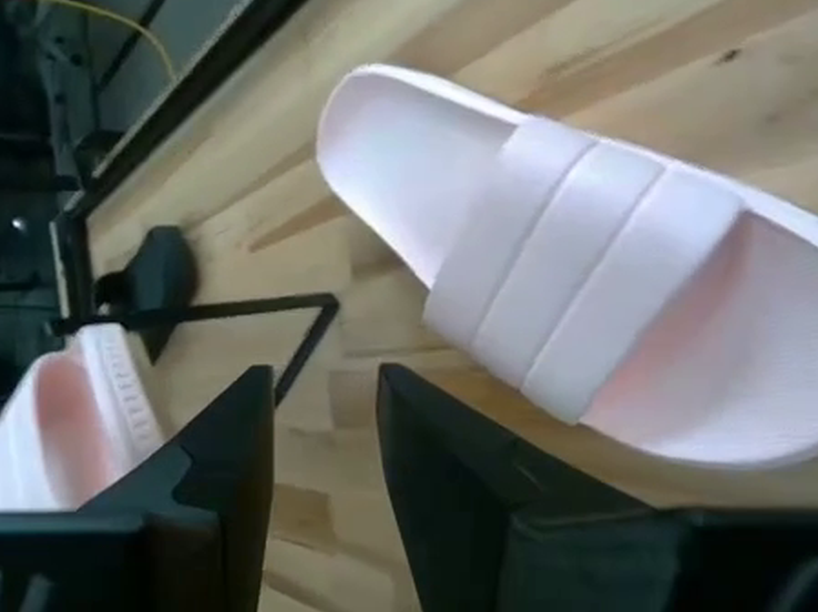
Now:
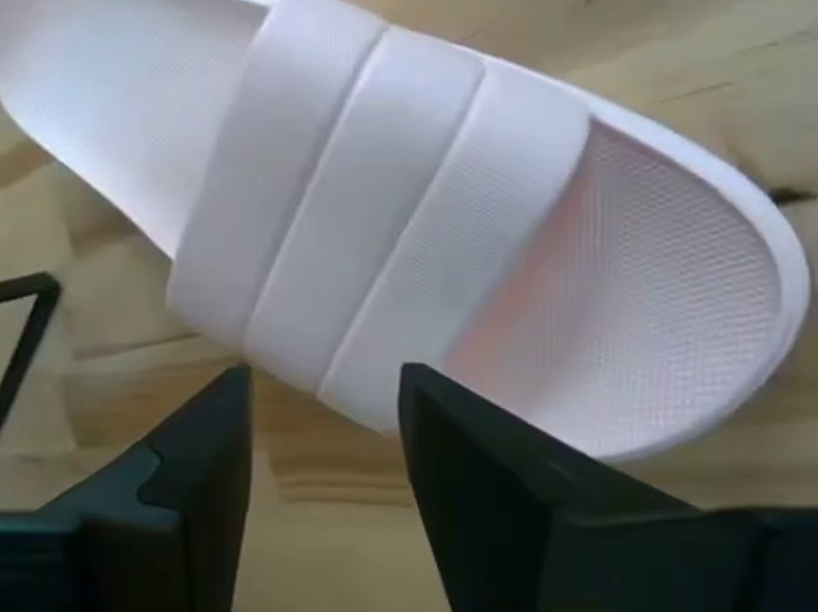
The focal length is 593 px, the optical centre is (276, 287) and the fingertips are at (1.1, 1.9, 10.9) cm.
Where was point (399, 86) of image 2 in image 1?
[594, 183]
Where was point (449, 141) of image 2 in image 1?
[624, 221]
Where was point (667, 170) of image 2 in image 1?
[805, 248]
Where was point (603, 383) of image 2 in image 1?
[748, 408]
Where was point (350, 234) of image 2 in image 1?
[550, 280]
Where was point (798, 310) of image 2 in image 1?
out of view
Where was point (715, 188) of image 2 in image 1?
out of view
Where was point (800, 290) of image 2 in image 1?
out of view
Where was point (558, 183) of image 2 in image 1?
[701, 254]
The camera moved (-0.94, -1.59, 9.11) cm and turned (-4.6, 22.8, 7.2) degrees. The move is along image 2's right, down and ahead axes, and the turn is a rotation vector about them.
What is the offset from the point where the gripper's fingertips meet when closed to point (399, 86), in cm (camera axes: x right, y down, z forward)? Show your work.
In image 1: (594, 183)
Lens distortion: small
With the camera's turn undone = (594, 183) rotated by (4.6, -22.8, -7.2) degrees = (319, 126)
Shift in x = 319 - 399 = -80 px
Pixels from centre = 319 - 276 = 43 px
Depth = (focal length · move right - pixels from centre · move ahead) / shift = (593 · (-0.94) - 43 · 9.11) / (-80) = (-557.42 - 391.73) / (-80) = -949.15 / (-80) = 11.9 cm
Right of the camera = (x - centre x) · depth / focal length = (399 - 276) · 11.9 / 593 = 2.5 cm
Down from the camera = (y - centre y) · depth / focal length = (86 - 287) · 11.9 / 593 = -4.0 cm
Offset = (right, down, depth) - fingertips = (2.5, -4.0, 11.9) - (1.1, 1.9, 10.9) = (1.4, -5.9, 1.0) cm
Would the fingertips close on that exact spot? no
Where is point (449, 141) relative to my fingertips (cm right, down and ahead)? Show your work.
In image 1: (624, 221)
Lens distortion: small
With the camera's turn undone = (624, 221) rotated by (4.6, -22.8, -7.2) degrees = (346, 159)
Shift in x = 346 - 449 = -103 px
Pixels from centre = 346 - 276 = 70 px
Depth = (focal length · move right - pixels from centre · move ahead) / shift = (593 · (-0.94) - 70 · 9.11) / (-103) = (-557.42 - 637.7) / (-103) = -1195.12 / (-103) = 11.6 cm
Right of the camera = (x - centre x) · depth / focal length = (449 - 276) · 11.6 / 593 = 3.4 cm
Down from the camera = (y - centre y) · depth / focal length = (141 - 287) · 11.6 / 593 = -2.9 cm
Offset = (right, down, depth) - fingertips = (3.4, -2.9, 11.6) - (1.1, 1.9, 10.9) = (2.3, -4.8, 0.7) cm
Would the fingertips close on that exact spot? no
